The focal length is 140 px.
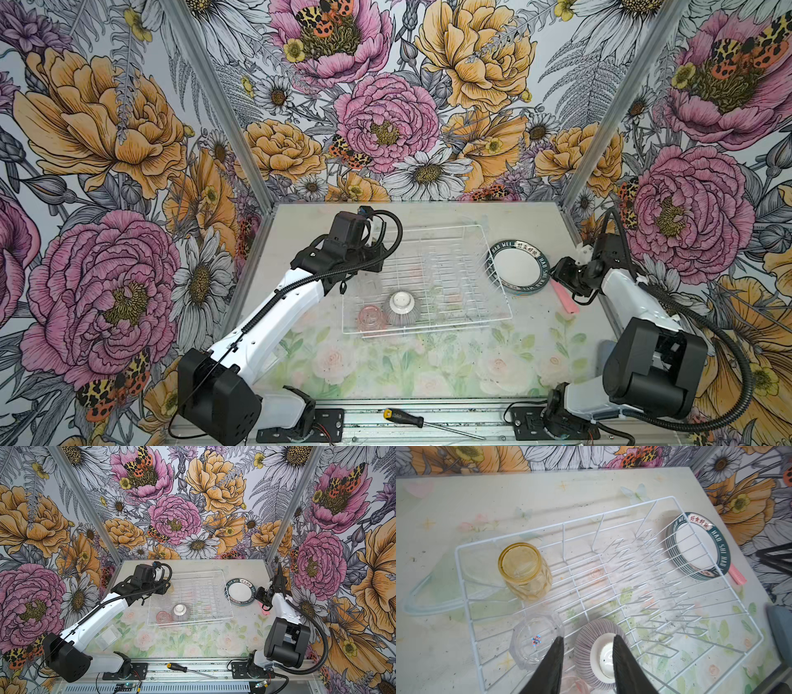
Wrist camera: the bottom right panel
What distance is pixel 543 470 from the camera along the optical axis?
44.3 cm

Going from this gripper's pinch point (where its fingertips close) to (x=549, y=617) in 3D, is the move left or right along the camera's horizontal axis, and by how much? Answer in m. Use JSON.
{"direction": "left", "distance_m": 0.054}

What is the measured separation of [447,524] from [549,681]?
40.9 cm

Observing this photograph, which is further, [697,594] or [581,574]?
[697,594]

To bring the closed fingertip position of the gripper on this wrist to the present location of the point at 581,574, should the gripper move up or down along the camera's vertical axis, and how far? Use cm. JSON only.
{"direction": "up", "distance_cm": 3.1}

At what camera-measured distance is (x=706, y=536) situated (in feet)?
1.462

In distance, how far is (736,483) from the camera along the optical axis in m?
0.532

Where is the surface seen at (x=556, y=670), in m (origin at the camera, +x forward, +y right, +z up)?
(0.076, -0.018, -0.054)

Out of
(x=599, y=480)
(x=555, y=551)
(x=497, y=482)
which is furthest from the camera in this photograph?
(x=599, y=480)

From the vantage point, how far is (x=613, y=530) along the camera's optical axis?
0.411 metres

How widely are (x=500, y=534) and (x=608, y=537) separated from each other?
10.69 inches

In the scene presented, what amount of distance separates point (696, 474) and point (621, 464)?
0.400 meters

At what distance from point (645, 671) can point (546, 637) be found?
0.239 meters

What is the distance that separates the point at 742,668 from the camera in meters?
0.364

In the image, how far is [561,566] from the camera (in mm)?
340

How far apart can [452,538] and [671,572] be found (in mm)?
559

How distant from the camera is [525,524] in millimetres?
353

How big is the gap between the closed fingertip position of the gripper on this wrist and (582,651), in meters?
0.175

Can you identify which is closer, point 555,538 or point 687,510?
point 555,538

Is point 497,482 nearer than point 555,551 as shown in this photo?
No

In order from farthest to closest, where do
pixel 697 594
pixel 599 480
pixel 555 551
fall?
pixel 599 480, pixel 697 594, pixel 555 551

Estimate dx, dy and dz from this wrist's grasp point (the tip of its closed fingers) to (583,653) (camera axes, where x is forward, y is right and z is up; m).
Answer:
(0.146, -0.009, -0.091)

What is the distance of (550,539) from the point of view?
1.167 ft

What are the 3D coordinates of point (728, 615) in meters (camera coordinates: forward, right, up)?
(0.407, 0.408, -0.138)

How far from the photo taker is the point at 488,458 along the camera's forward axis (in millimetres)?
366

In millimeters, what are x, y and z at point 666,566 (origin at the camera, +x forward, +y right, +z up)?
(412, 229, -2)
